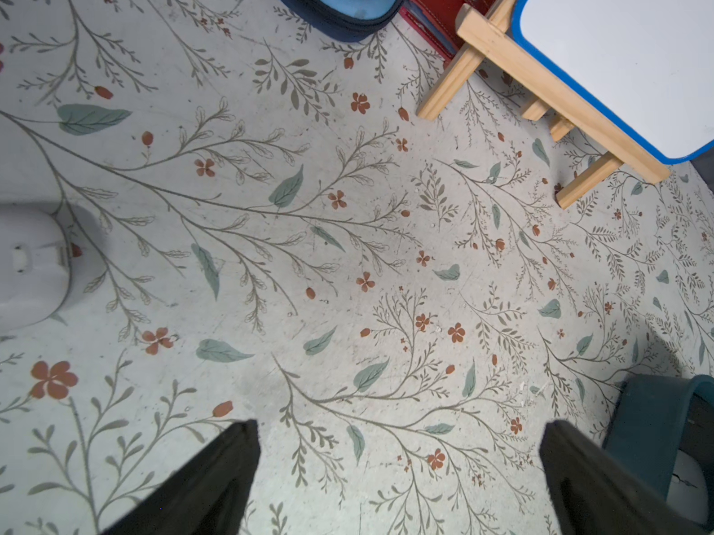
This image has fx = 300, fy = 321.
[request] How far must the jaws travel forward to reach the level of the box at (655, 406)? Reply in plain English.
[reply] I'd say 5.8 inches.
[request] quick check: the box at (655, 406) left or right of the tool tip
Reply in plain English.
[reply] Right for the box at (655, 406).
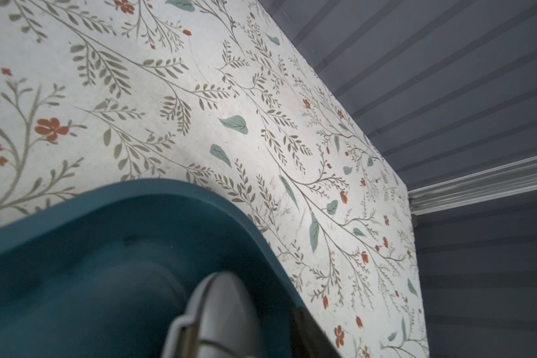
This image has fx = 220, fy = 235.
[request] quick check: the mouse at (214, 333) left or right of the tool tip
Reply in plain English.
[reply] Left for the mouse at (214, 333).
